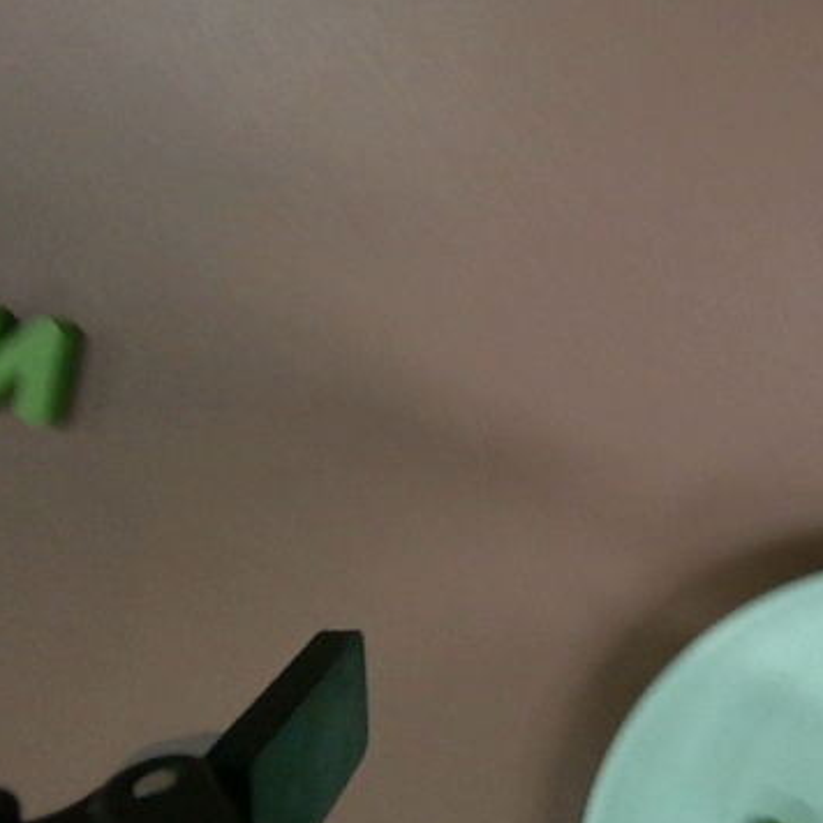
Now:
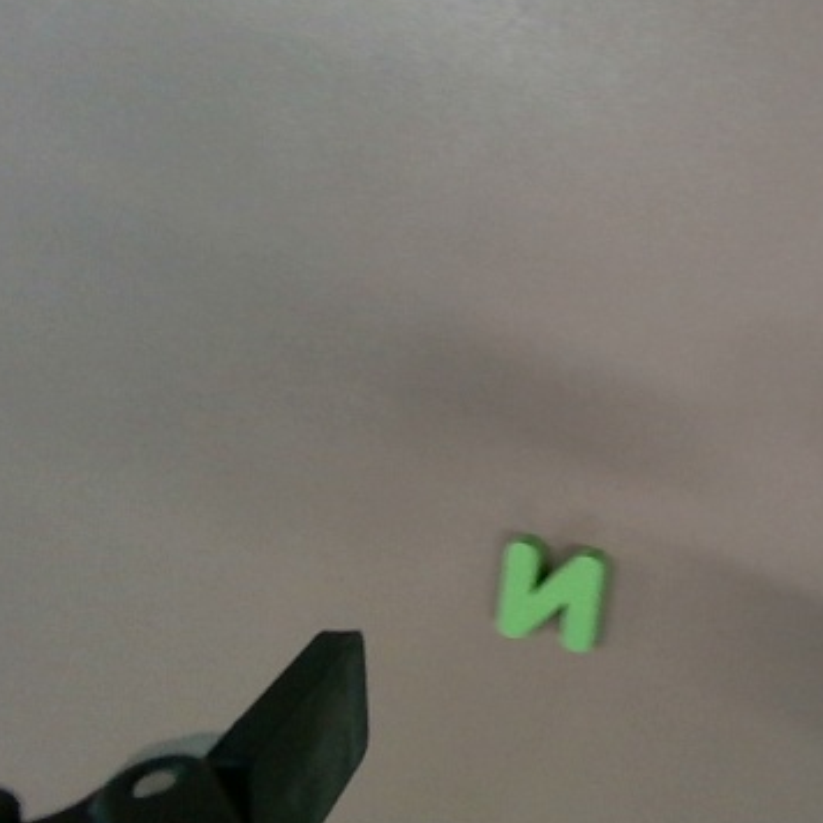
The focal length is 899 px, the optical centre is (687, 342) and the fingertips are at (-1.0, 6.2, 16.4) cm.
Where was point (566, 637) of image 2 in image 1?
[21, 411]
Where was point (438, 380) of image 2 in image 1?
out of view
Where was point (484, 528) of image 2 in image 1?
out of view
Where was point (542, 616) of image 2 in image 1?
out of view
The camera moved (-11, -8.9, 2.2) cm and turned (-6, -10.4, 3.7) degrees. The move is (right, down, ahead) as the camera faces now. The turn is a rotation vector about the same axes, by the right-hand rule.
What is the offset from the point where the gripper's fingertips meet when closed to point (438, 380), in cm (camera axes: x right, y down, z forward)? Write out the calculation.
Same point in image 1: out of view, so can't triangulate
Depth by eye ~ 27.2 cm
Right of the camera = (x - centre x) * depth / focal length = (438 - 687) * 27.2 / 899 = -7.5 cm
Down from the camera = (y - centre y) * depth / focal length = (380 - 342) * 27.2 / 899 = 1.1 cm
Offset = (right, down, depth) - fingertips = (-7.5, 1.1, 27.2) - (-1.0, 6.2, 16.4) = (-6.5, -5.1, 10.8) cm
Between the fingers? no
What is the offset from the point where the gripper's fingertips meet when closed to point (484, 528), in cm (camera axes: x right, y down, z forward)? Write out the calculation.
Same point in image 1: out of view, so can't triangulate
Depth by eye ~ 27.9 cm
Right of the camera = (x - centre x) * depth / focal length = (484 - 687) * 27.9 / 899 = -6.3 cm
Down from the camera = (y - centre y) * depth / focal length = (528 - 342) * 27.9 / 899 = 5.8 cm
Offset = (right, down, depth) - fingertips = (-6.3, 5.8, 27.9) - (-1.0, 6.2, 16.4) = (-5.3, -0.4, 11.5) cm
Between the fingers? no
